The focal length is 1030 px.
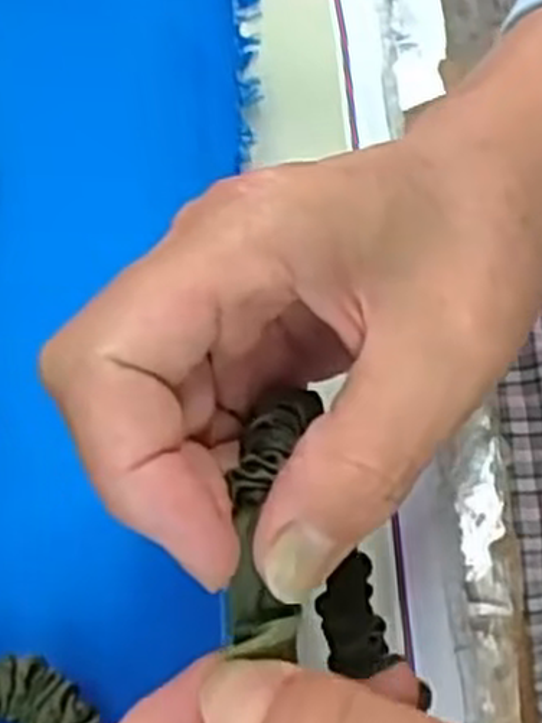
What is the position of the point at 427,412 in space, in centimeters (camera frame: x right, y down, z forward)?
(3.1, 1.0, 20.4)

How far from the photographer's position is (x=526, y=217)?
22.2cm

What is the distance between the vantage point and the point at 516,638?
0.968ft

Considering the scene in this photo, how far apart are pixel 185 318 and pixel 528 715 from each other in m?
0.166

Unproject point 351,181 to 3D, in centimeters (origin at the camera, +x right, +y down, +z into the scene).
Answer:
(1.6, -3.7, 20.7)

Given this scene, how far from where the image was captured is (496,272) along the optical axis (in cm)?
21.3

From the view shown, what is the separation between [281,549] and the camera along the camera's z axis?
206 mm

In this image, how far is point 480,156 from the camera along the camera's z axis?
8.89 inches

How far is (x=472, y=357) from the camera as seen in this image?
0.205 metres

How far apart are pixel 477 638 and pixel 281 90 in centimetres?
18.5

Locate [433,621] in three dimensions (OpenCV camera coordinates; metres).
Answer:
(0.045, 0.071, 0.295)

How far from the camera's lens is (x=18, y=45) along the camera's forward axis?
417 millimetres

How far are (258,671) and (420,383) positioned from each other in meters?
0.064

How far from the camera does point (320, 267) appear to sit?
0.199 m

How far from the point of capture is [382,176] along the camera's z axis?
0.211 metres

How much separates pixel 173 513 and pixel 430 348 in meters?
0.060
